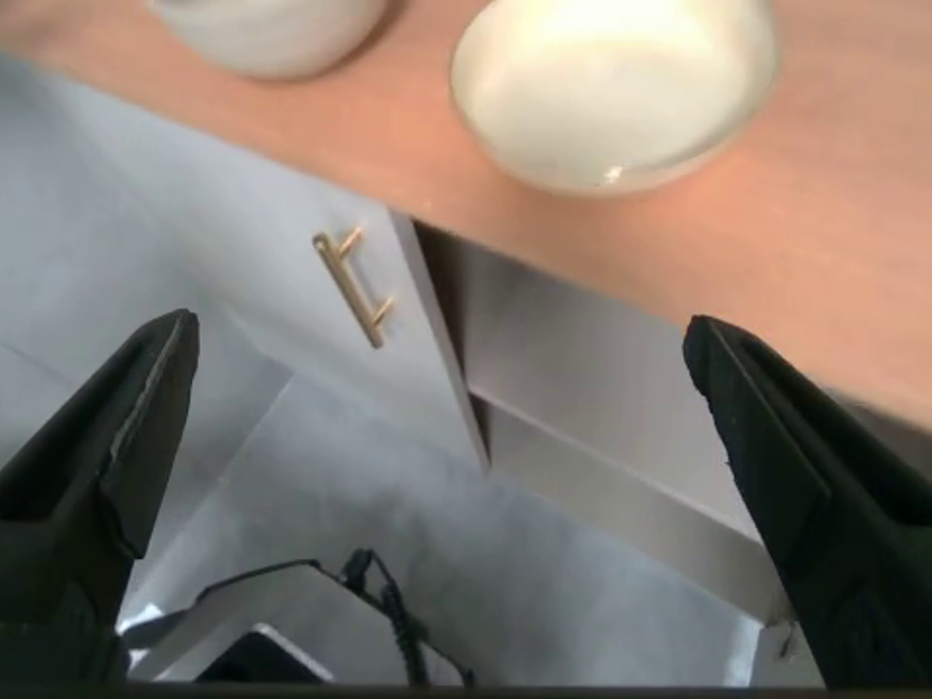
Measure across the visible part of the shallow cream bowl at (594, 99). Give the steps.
Physical span: about 12.7 cm
Edge pixels: (453, 99), (762, 99)
Span in pixels = 762 - 453 = 309 px
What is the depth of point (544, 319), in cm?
65.5
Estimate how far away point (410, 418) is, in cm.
84.6
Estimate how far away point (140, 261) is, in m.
0.761
